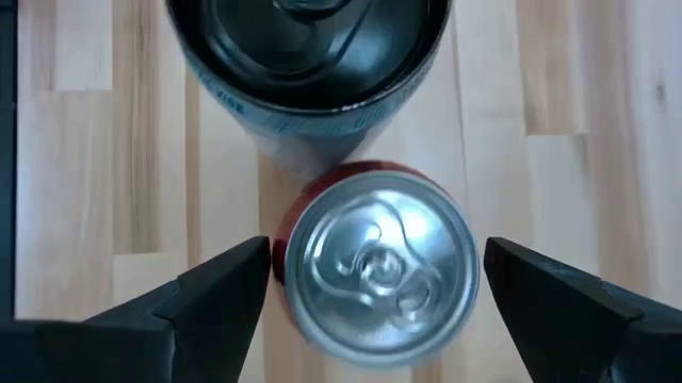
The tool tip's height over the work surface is 10.9 centimetres.
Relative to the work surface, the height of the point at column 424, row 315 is 12.4 centimetres.
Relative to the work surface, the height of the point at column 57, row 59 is 0.0 centimetres.
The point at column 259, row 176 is 0.0 centimetres above the work surface.
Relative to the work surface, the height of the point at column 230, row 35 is 14.9 centimetres.
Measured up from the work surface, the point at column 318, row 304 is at 12.3 centimetres.
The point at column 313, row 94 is 14.8 centimetres above the work surface.
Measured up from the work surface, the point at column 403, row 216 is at 12.4 centimetres.
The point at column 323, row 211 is 12.3 centimetres above the work surface.
